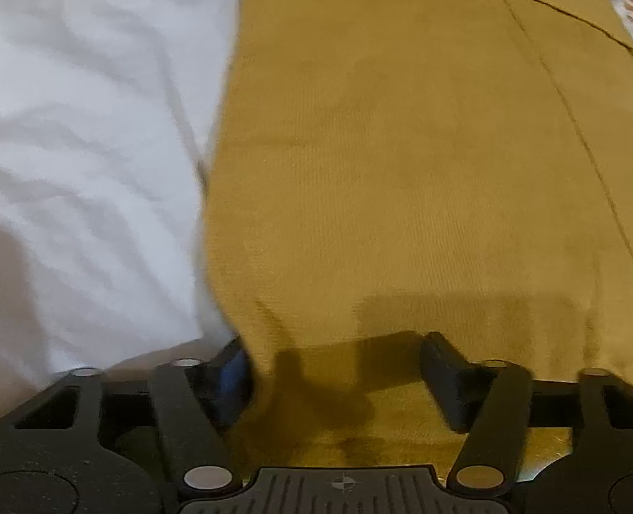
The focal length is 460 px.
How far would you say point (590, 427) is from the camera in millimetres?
68

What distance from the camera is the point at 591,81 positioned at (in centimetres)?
26.0

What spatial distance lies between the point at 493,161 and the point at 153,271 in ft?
0.48

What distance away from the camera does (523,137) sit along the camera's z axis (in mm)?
204

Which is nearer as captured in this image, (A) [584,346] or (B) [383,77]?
(A) [584,346]

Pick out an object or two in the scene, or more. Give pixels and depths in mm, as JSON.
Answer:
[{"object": "bed sheet", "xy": [27, 73], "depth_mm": 141}, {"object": "mustard-yellow knit garment", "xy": [441, 147], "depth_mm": 182}]

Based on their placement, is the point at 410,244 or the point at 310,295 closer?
the point at 310,295

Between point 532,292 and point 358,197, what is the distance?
0.253ft

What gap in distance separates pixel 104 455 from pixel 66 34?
0.546ft

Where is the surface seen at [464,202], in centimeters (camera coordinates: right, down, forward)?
(5.8, -2.1, 17.3)

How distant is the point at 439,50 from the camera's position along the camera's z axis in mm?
215

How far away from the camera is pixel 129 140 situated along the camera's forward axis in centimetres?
14.3

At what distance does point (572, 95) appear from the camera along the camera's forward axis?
241 millimetres

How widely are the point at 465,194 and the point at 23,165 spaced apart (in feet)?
0.53

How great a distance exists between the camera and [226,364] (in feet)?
0.35

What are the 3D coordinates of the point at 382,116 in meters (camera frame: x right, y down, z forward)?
(0.027, -0.057, 0.180)

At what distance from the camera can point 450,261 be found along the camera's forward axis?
158 mm

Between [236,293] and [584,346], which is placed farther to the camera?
[584,346]
